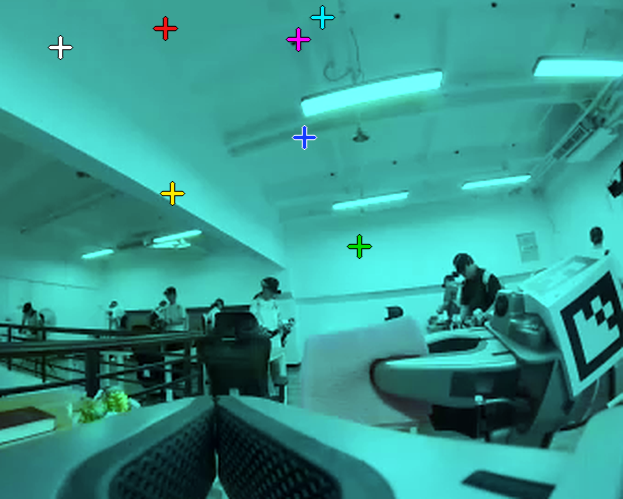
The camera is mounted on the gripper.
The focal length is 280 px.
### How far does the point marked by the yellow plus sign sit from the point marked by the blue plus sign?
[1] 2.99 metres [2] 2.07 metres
2

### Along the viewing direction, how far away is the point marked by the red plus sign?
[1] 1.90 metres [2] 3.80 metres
1

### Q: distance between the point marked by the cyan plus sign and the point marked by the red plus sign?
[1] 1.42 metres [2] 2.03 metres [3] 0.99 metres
1

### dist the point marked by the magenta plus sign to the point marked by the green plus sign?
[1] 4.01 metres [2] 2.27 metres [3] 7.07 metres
1

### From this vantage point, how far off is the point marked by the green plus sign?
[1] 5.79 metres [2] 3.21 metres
1

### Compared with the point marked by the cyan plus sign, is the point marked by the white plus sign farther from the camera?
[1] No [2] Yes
1

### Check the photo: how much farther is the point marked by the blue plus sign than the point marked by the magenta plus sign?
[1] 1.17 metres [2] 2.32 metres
1

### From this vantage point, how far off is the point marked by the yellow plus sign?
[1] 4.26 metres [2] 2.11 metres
2

